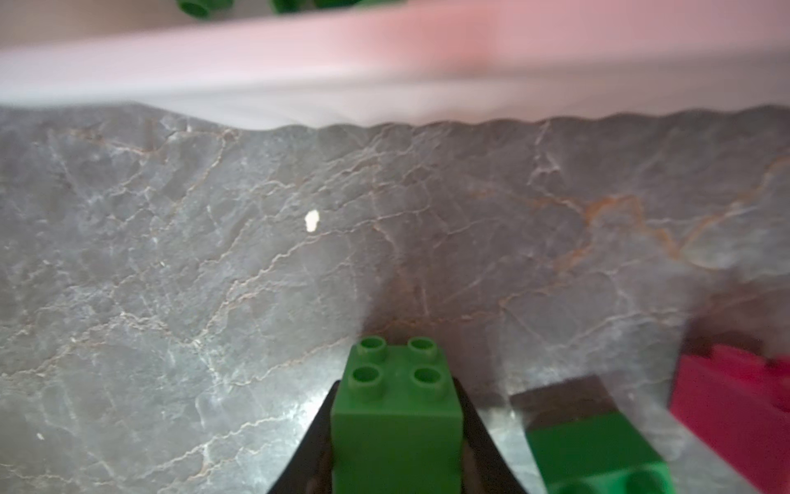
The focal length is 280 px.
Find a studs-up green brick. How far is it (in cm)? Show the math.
Pixel: (396, 429)
Endpoints: (330, 415), (462, 415)
Size in the image = 462 - 330 = 132 px
True size ~ 3.3 cm
Distance from the camera = focal length * true size / size in the image = 280 * 3.3 / 132 = 7.0 cm
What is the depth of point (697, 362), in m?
0.082
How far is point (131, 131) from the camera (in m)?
0.107
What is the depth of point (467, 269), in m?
0.094
